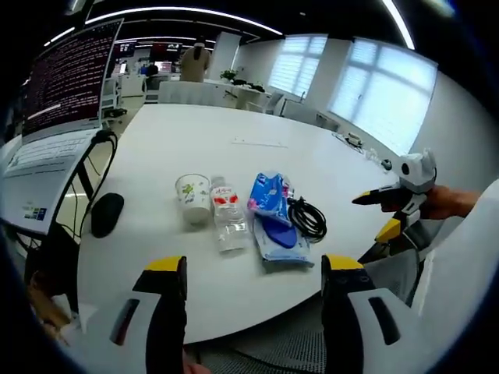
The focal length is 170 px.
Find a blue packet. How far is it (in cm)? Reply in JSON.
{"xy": [267, 202], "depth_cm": 36.1}
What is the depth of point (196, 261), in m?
0.238
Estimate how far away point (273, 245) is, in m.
0.301
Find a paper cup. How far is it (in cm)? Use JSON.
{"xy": [191, 186], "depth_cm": 28.8}
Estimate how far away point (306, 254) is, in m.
0.297
